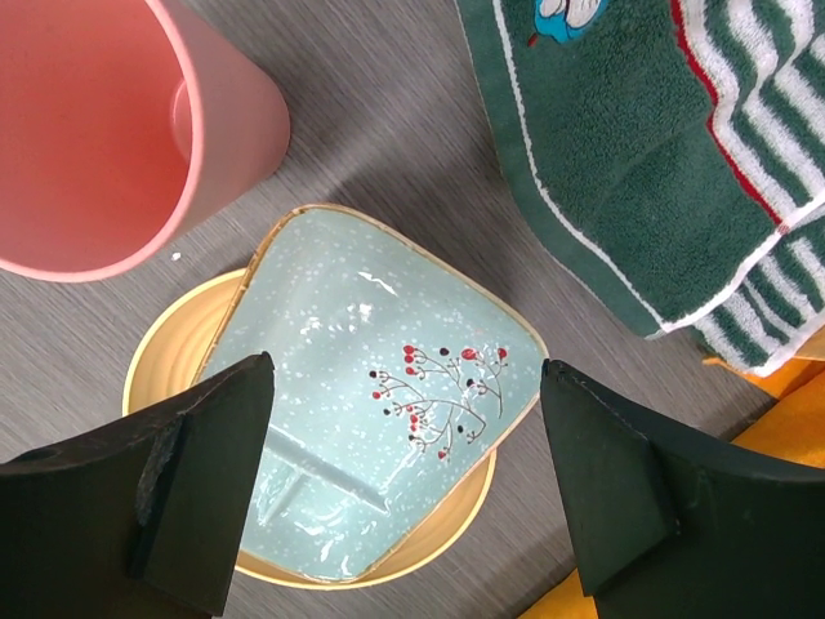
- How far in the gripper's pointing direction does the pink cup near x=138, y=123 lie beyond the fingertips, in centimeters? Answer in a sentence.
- The approach depth from the fingertips to the pink cup near x=138, y=123 is about 11.8 cm.
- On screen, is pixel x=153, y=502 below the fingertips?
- Yes.
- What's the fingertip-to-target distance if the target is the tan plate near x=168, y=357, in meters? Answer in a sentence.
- From the fingertips, the distance to the tan plate near x=168, y=357 comes to 0.172 m.
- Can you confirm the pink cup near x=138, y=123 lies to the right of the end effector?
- No.
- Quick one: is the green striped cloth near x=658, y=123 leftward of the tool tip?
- No.
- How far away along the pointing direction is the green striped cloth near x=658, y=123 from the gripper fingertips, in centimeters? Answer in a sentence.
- Only counting the approach direction, the green striped cloth near x=658, y=123 is forward of the fingertip plane by 9.7 cm.
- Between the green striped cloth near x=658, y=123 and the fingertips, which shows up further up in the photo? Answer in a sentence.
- The green striped cloth near x=658, y=123 is further up in the photo.
